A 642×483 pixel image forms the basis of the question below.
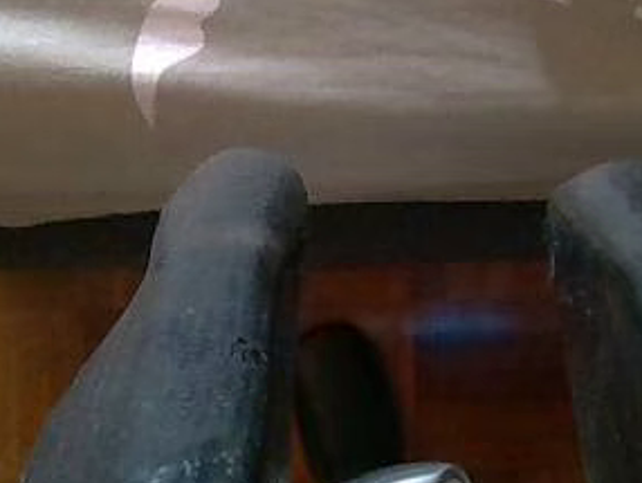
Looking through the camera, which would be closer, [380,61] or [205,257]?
[205,257]

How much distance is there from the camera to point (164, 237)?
0.082 m

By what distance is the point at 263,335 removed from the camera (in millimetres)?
70

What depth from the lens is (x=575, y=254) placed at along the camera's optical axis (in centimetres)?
9.2

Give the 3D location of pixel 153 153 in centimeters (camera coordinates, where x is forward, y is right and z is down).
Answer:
(30.3, -5.5, -2.9)

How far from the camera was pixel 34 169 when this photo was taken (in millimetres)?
314

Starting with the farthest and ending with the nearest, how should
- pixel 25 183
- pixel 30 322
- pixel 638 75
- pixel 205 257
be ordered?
pixel 30 322 > pixel 25 183 > pixel 638 75 > pixel 205 257

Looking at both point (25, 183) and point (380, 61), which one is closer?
point (380, 61)

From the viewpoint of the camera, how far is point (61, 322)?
2.354ft

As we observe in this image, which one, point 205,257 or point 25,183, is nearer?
point 205,257

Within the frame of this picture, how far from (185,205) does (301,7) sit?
0.185m

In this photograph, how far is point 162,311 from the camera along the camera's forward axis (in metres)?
0.070

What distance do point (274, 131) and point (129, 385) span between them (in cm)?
22.8

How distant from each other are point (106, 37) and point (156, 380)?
8.71 inches

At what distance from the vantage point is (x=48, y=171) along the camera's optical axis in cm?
31.6

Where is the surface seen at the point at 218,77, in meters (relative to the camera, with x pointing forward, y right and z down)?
(0.272, -0.030, -0.049)

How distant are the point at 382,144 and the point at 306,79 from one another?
4.0 centimetres

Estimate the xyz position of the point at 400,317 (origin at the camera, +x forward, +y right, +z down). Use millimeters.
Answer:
(694, 61, 56)

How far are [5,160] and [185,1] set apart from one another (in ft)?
0.299

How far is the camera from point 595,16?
252 millimetres

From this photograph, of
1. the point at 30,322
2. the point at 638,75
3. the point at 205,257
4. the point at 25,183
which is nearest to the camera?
the point at 205,257

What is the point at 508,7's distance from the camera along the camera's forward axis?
25.3cm
